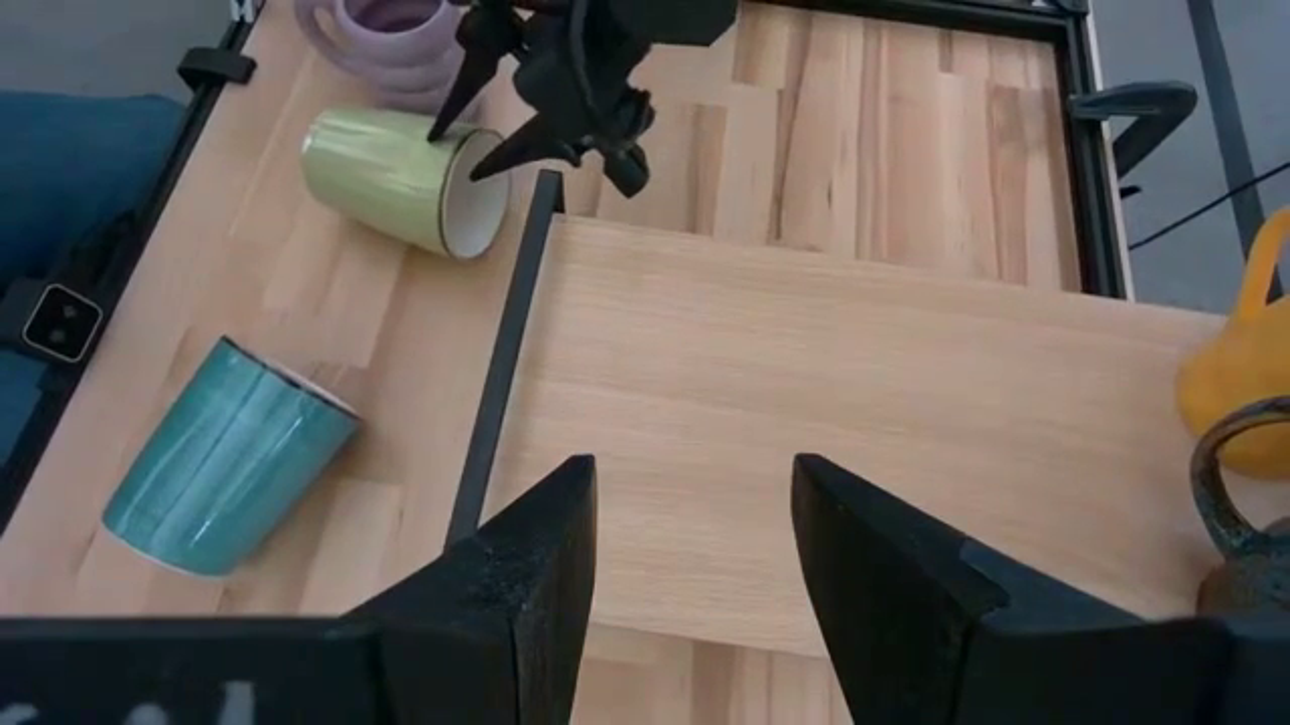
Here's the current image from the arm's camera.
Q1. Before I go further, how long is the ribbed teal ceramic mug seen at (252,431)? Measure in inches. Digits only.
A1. 4.6

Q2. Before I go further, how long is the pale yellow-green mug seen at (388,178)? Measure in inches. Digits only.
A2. 5.6

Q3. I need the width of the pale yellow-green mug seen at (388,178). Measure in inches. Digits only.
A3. 3.3

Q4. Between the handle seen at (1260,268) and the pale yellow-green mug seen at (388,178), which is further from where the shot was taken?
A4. pale yellow-green mug

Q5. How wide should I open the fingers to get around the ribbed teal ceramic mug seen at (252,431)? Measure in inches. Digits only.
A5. 3.3

